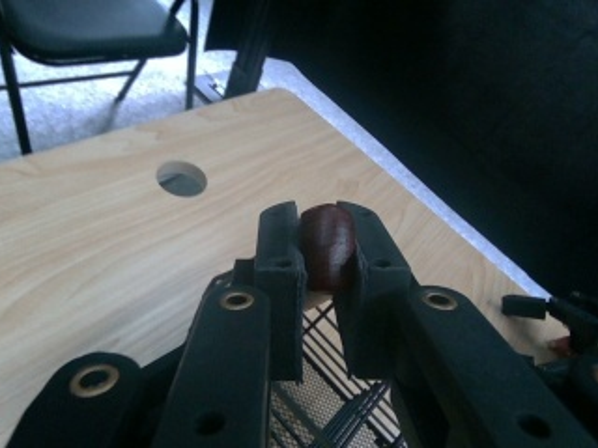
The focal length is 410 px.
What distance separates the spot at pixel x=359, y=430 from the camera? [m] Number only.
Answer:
0.301
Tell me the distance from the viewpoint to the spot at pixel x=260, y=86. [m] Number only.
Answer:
1.556
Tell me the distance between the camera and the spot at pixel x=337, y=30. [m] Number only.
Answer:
1.372
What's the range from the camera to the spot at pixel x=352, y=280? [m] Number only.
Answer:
0.085
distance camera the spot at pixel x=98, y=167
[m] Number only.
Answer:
0.366
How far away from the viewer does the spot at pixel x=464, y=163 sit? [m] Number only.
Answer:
1.270
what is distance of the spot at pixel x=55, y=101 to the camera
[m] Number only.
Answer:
1.189
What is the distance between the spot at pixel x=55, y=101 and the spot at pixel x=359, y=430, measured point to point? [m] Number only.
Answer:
1.297
